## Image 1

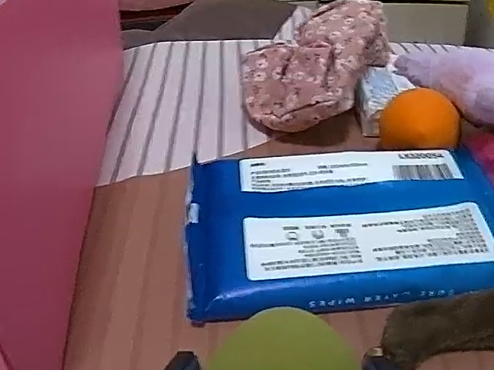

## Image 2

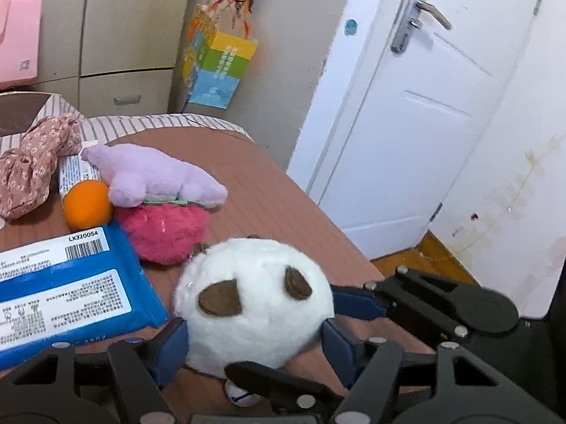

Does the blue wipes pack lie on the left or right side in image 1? right
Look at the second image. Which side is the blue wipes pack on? left
